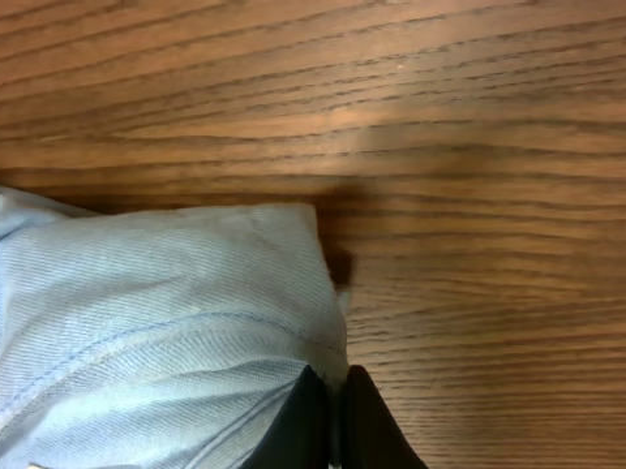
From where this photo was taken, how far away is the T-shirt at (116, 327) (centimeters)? 12.2 centimeters
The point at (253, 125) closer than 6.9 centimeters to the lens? No
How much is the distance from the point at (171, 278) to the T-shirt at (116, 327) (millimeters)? 20 millimeters
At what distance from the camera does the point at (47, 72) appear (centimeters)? 16.4 centimeters
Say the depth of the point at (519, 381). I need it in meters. 0.156 meters
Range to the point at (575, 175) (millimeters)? 135 millimeters
